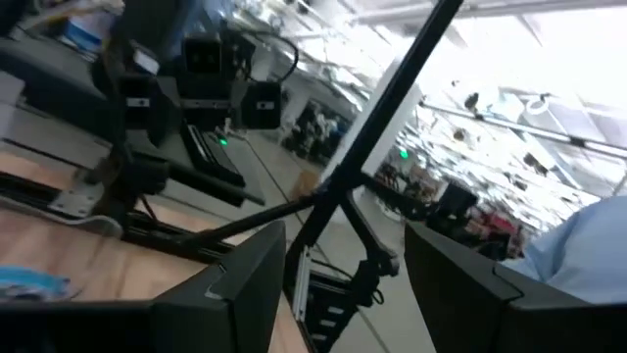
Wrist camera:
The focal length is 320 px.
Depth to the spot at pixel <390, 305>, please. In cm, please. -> 303.6 centimetres
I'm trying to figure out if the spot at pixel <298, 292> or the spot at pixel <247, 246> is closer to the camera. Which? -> the spot at pixel <247, 246>
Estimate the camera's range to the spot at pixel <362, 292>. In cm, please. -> 82.2 centimetres
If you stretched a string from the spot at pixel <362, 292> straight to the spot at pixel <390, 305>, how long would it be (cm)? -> 246.8 centimetres
